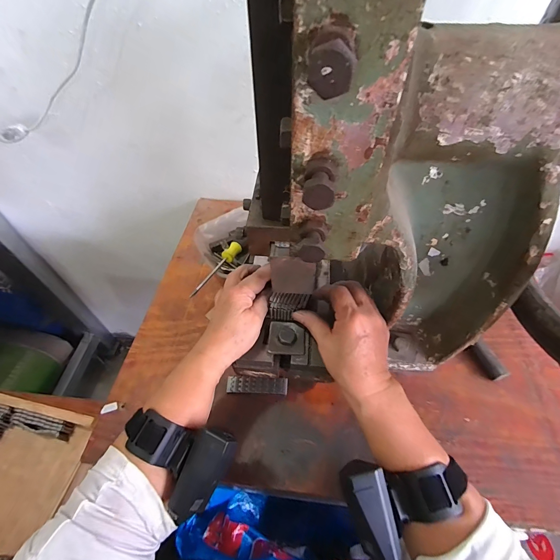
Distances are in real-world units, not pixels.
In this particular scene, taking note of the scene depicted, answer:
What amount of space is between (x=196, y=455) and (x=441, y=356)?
312mm

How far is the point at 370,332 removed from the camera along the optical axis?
11.55 inches

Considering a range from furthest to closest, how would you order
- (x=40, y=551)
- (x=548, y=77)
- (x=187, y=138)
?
(x=187, y=138), (x=40, y=551), (x=548, y=77)

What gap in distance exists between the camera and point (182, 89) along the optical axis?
54.4 cm

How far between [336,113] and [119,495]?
0.314 metres

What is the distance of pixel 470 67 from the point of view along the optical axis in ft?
0.585

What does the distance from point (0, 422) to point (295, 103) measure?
0.535 m

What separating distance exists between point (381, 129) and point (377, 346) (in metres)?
0.207

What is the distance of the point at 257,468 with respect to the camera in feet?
1.170

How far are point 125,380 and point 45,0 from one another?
0.535 m

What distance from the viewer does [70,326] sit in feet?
3.611

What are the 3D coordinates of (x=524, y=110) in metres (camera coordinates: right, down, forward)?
(0.146, -0.101, 0.184)

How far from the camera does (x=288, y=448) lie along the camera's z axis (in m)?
0.369

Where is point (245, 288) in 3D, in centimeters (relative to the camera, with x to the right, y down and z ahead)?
(-3.8, 0.9, 33.5)

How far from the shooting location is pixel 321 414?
388mm

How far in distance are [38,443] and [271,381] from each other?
31.7cm

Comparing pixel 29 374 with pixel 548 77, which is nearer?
pixel 548 77

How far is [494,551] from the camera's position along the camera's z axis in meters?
0.227

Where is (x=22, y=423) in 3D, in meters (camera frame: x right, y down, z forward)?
(-0.342, 0.190, 0.411)

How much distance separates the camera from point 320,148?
0.165 meters

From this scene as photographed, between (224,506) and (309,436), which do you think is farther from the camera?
(224,506)

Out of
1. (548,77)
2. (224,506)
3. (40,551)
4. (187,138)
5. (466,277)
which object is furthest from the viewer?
(187,138)

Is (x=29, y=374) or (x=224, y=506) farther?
(x=29, y=374)
